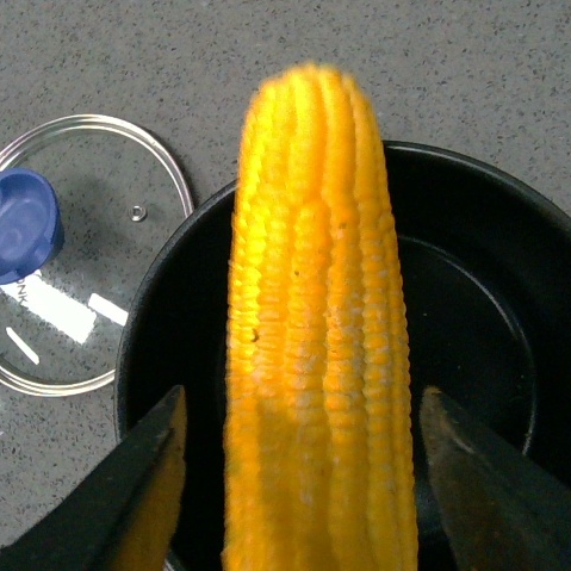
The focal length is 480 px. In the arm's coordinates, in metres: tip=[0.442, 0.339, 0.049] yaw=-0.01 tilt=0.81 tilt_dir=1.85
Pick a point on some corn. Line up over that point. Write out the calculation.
Corn: at (320, 470)
Spot straight below the gripper: (303, 398)
Error right in the image: about 0.004 m
Error up in the image: about -0.016 m
Image right, in the arm's axes = (cos(yaw), sin(yaw)) = (cos(-0.01), sin(-0.01)) = (1.000, -0.010)
Image up, in the arm's axes = (-sin(yaw), cos(yaw)) = (0.010, 1.000)
Move = error right * image right + error up * image up = 0.004 * (1.000, -0.010) + (-0.016) * (0.010, 1.000) = (0.004, -0.016) m
Goal = tip + move = (0.442, 0.339) + (0.004, -0.016) = (0.446, 0.323) m
Length of the move = sqrt(0.004^2 + (-0.016)^2) = 0.016 m
Lined up before moving (within 0.02 m)? 0.016 < 0.02, so yes
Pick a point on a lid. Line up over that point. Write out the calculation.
Lid: at (86, 182)
Spot straight below the gripper: (303, 398)
Error right in the image: about -0.154 m
Error up in the image: about 0.129 m
Image right, in the arm's axes = (cos(yaw), sin(yaw)) = (cos(-0.01), sin(-0.01)) = (1.000, -0.010)
Image up, in the arm's axes = (-sin(yaw), cos(yaw)) = (0.010, 1.000)
Move = error right * image right + error up * image up = -0.154 * (1.000, -0.010) + 0.129 * (0.010, 1.000) = (-0.153, 0.131) m
Goal = tip + move = (0.442, 0.339) + (-0.153, 0.131) = (0.289, 0.470) m
Length of the move = sqrt((-0.153)^2 + 0.131^2) = 0.201 m
Lined up before moving (within 0.02 m)? 0.201 >= 0.02, so no
